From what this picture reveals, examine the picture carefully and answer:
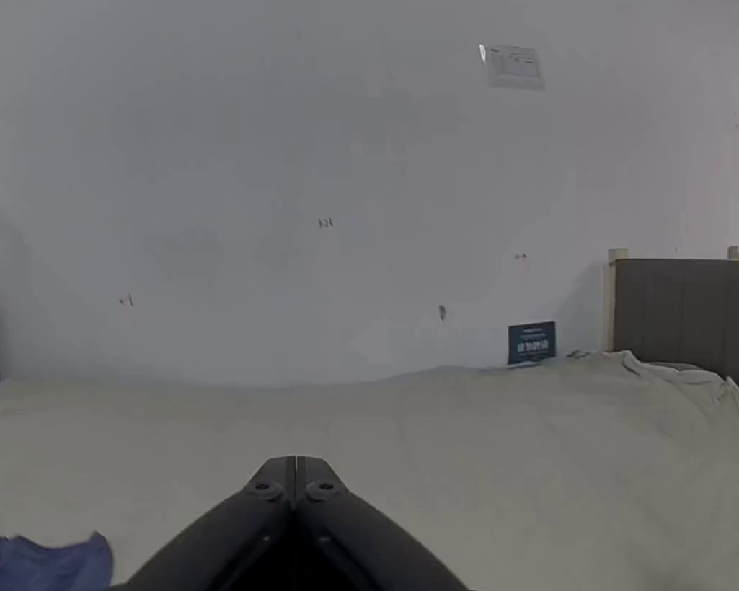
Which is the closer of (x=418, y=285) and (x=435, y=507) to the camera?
(x=435, y=507)

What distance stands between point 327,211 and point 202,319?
49.9 centimetres

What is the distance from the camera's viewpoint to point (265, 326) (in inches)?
46.41

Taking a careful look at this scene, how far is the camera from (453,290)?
48.85 inches

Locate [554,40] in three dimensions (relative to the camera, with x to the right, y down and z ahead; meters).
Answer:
(0.714, -0.901, 1.215)

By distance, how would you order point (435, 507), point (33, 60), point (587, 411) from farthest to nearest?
point (33, 60) → point (587, 411) → point (435, 507)

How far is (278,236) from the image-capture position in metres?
1.163

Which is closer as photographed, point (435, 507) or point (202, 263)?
point (435, 507)

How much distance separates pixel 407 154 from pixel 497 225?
0.354 metres

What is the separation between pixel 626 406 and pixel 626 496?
13.51 inches

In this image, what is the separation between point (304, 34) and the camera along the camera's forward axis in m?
1.110

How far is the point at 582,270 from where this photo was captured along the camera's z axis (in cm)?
129.1

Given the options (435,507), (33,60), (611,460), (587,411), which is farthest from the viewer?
(33,60)

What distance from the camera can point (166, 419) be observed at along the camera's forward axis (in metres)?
0.817

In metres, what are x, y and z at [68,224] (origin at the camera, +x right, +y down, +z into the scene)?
(-0.976, -0.233, 1.071)

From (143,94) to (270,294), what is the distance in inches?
30.66

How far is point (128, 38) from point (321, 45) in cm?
66.6

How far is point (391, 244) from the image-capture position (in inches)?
47.47

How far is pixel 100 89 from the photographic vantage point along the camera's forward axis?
3.397 feet

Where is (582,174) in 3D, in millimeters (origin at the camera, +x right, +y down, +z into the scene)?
(746, -400, 1267)

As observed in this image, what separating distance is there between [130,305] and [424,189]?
3.210ft

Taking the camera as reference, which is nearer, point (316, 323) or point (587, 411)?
point (587, 411)

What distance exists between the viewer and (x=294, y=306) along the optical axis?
3.888 feet
